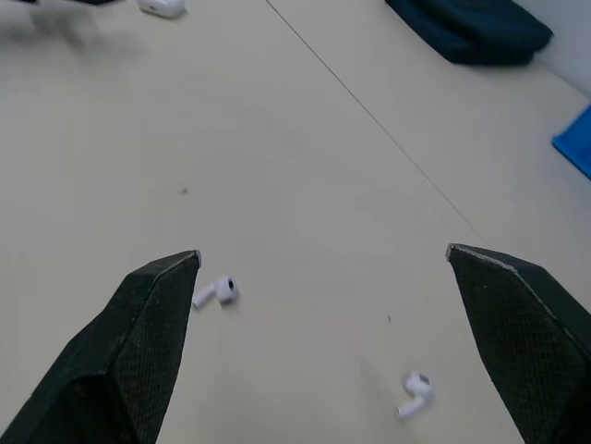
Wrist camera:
pixel (371, 90) / pixel (577, 98) distance (metres) = 0.329
farther from lens, pixel (563, 413) or pixel (371, 90) = pixel (371, 90)
camera range to pixel (521, 299) (metres) = 0.071
pixel (360, 357) depth (metres) = 0.227
pixel (440, 57) or pixel (537, 421) farther away = pixel (440, 57)
viewer distance to pixel (577, 98) (metres) = 0.512
Euclidean distance pixel (537, 421) to pixel (440, 57) (metres) = 0.540
